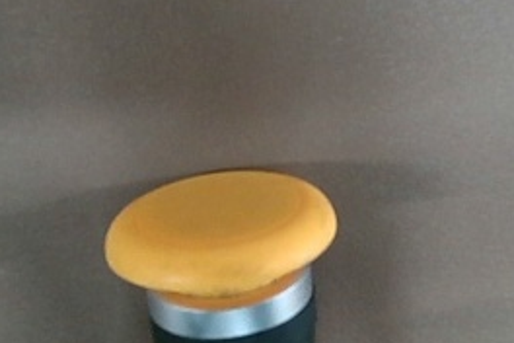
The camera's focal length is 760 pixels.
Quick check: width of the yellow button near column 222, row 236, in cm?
3.9cm.
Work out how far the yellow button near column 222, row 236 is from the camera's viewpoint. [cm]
12.7cm.
